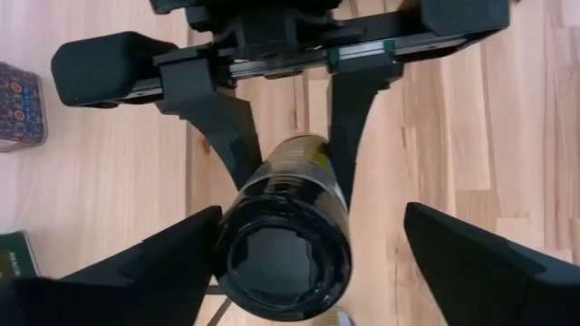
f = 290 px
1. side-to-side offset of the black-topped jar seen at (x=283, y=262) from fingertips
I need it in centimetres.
It comes to 1.3 centimetres left.
